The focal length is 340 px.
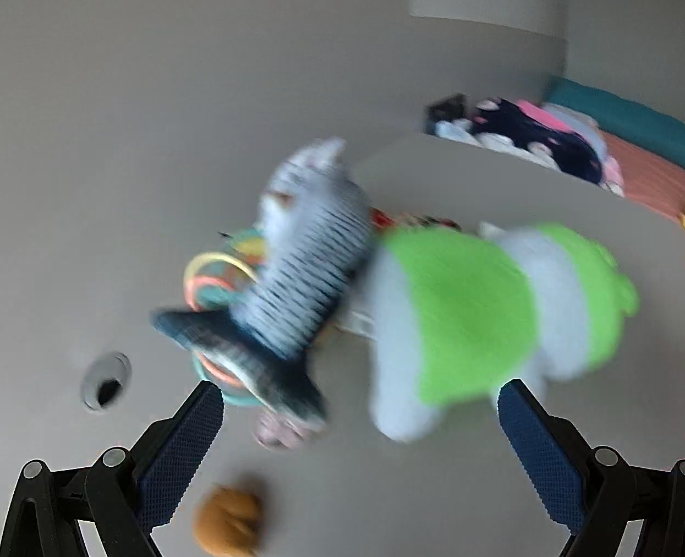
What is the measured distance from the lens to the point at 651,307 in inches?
8.97

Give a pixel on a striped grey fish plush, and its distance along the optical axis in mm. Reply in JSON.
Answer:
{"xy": [300, 283], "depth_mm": 147}

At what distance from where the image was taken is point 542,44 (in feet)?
3.641

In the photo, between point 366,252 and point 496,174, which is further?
point 496,174

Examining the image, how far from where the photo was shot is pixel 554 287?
0.159m

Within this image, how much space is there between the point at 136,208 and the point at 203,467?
227 millimetres

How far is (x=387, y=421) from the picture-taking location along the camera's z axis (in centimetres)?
16.5

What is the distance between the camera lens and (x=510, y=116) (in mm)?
608

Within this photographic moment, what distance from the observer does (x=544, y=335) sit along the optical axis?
0.524 ft

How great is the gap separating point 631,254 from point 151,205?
1.666 feet

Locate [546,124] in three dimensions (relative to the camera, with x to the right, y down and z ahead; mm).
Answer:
(442, -350, 600)

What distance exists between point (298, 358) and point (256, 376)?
0.021 m

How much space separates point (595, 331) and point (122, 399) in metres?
0.356

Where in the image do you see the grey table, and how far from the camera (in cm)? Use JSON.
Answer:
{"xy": [388, 524], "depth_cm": 15.6}

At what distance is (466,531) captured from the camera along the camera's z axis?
0.473ft

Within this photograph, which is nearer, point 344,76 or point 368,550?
point 368,550

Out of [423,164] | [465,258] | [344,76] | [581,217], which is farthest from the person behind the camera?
[423,164]

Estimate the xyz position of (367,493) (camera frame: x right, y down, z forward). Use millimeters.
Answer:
(13, 127, 172)

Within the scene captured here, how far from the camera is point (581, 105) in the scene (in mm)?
1323
